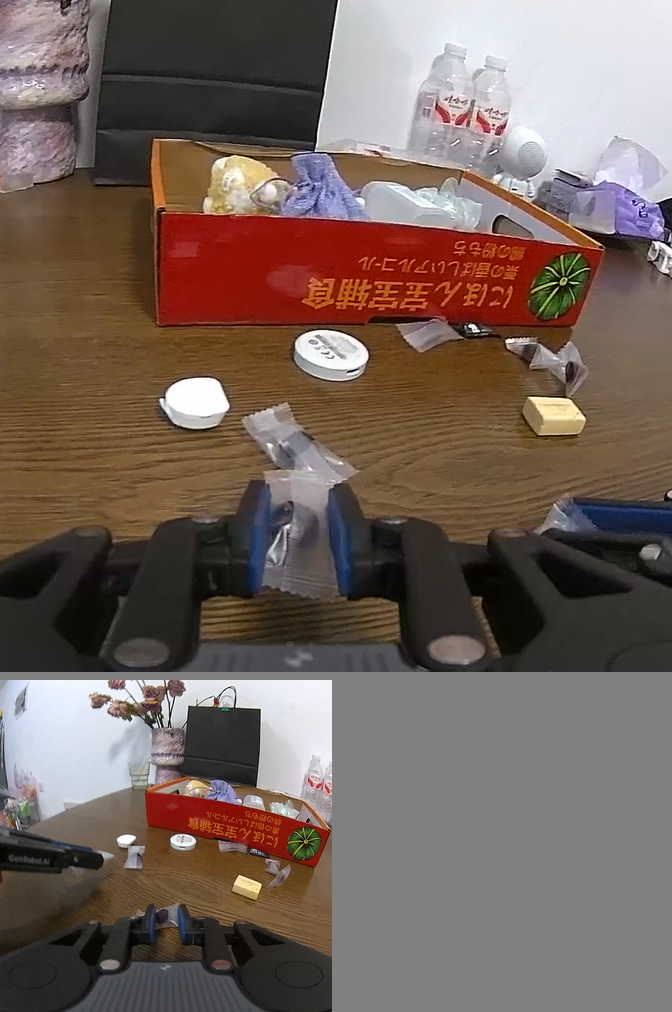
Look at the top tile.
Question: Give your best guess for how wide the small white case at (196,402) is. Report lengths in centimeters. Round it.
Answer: About 3 centimeters.

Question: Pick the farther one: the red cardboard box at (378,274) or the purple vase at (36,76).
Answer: The farther one is the purple vase.

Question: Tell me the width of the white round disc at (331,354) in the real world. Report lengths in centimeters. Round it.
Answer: 4 centimeters or so.

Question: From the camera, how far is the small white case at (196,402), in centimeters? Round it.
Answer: 24 centimeters or so.

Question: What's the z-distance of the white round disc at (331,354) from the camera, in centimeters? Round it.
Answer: About 29 centimeters.

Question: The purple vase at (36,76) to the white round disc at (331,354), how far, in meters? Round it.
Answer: My estimate is 0.47 meters.

